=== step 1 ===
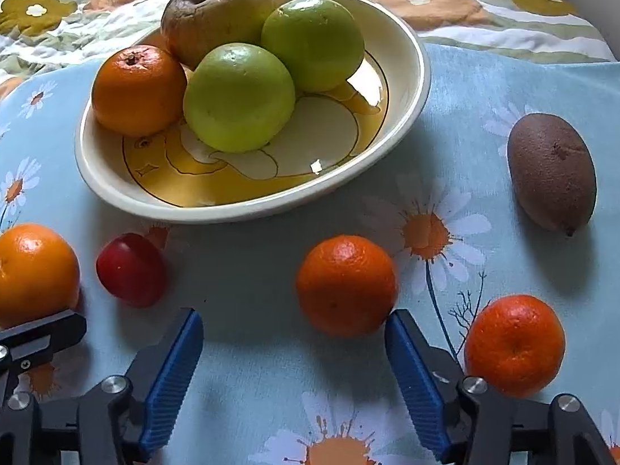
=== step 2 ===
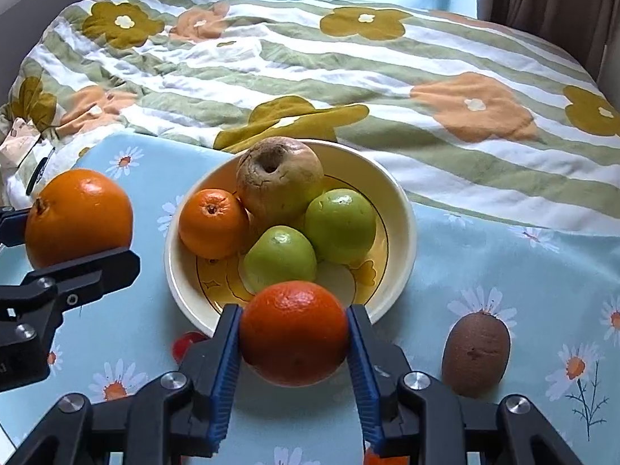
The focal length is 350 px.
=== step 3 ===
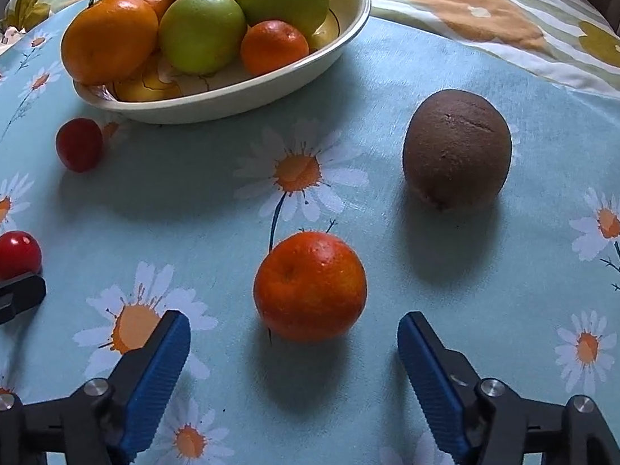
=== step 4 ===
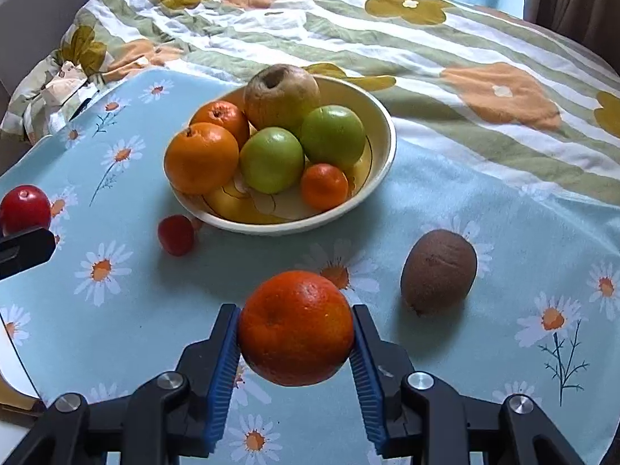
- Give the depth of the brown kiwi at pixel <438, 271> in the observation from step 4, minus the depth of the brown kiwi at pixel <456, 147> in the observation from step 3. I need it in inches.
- 3.3 inches
